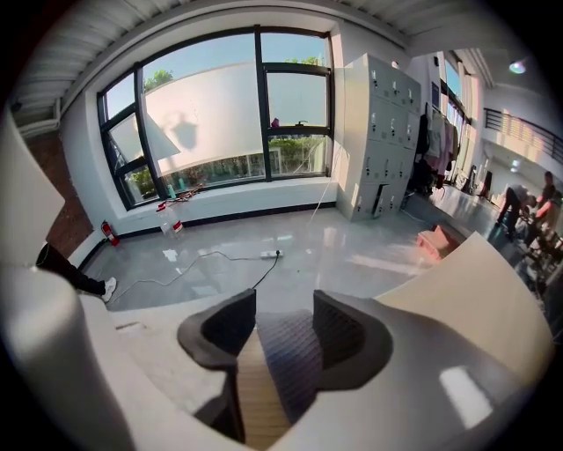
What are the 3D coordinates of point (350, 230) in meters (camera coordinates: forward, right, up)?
(1.425, 0.771, -0.067)

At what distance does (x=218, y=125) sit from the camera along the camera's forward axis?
1336 millimetres

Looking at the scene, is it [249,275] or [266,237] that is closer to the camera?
[249,275]

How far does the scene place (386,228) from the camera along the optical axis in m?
1.407

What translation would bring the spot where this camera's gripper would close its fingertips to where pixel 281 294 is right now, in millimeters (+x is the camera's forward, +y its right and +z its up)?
(780, -11, -452)

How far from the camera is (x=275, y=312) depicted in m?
0.786

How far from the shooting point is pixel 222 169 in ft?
5.425

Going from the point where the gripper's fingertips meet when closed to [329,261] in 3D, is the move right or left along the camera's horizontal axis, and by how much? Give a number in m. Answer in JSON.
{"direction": "right", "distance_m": 0.410}

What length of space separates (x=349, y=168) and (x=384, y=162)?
1.331 feet

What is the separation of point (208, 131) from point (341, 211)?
80.98 inches

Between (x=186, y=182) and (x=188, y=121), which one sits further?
(x=186, y=182)

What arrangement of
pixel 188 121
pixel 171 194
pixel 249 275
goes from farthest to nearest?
pixel 171 194 > pixel 188 121 > pixel 249 275

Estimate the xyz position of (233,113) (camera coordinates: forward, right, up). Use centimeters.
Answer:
(128.7, -61.5, 137.0)

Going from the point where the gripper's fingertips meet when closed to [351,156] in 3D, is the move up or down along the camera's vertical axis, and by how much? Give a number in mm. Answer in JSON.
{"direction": "up", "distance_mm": 825}

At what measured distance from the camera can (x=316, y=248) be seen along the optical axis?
4.053 ft

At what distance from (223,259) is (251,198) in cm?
82.5

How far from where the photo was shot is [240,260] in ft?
3.808

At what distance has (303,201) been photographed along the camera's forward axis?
179.7 centimetres

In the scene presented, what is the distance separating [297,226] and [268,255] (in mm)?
534

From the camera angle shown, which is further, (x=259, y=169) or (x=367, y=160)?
(x=259, y=169)

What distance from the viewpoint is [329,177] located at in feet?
6.122

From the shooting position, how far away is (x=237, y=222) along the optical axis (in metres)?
1.673

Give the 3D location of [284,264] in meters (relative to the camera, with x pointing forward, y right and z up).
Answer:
(1.105, 0.009, -0.345)

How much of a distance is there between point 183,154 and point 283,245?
70.67 inches

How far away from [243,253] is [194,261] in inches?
19.83

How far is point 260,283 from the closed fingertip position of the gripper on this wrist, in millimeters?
965

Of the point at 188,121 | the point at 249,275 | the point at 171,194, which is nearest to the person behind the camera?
the point at 249,275
